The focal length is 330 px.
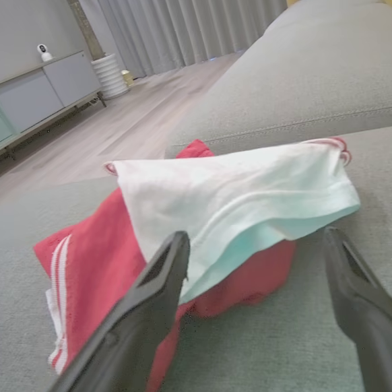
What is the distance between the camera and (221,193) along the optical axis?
163mm

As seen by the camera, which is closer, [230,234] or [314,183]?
[230,234]

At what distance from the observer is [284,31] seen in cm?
115.1

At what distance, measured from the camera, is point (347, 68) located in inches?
22.40

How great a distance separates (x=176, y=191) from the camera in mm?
164

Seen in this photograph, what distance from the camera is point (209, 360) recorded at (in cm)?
16.8

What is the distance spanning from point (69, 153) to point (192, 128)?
179.2 cm

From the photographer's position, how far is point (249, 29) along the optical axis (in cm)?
346.0

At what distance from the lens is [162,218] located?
0.161 meters

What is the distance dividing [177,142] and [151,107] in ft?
6.878

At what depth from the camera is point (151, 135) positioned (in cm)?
199.6

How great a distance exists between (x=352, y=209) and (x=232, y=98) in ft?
1.683

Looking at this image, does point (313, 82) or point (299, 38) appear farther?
point (299, 38)

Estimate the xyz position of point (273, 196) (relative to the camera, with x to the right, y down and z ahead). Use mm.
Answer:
(39, 0, 164)

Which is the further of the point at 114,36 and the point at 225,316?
the point at 114,36

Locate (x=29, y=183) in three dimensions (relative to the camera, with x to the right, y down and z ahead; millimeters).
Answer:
(-905, -64, 2000)

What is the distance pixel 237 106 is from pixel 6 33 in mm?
2895
